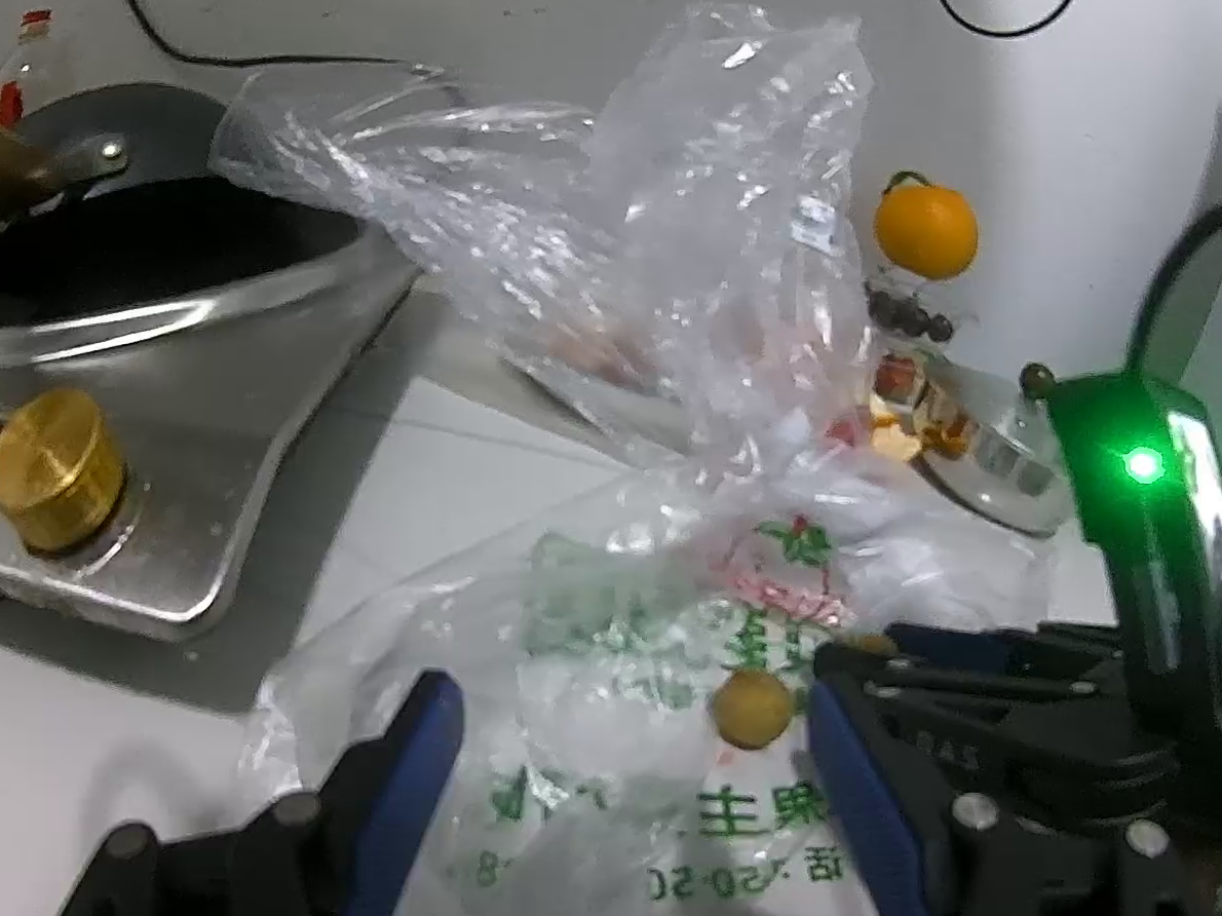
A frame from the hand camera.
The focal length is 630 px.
To grasp the dull yellow-green fruit at column 751, row 708, what opening width is needed? -> approx. 1.0 in
Depth to the dull yellow-green fruit at column 751, row 708, please. -> approx. 7.6 in
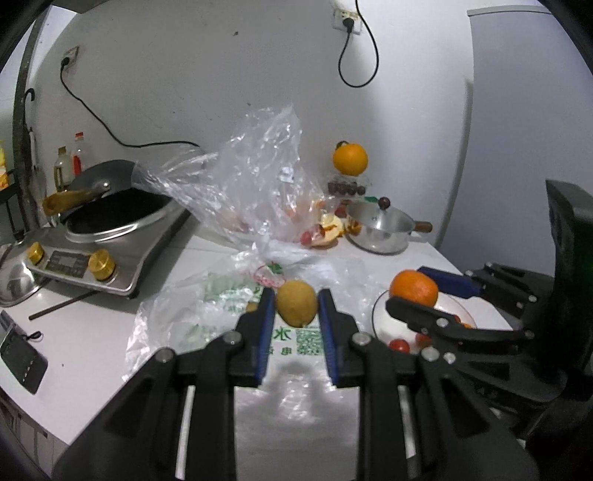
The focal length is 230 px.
To grasp the small yellow-brown fruit at column 295, row 298, what opening width is needed? -> approx. 0.8 in
Depth to the steel pot at column 380, row 231, please. -> approx. 16.8 in
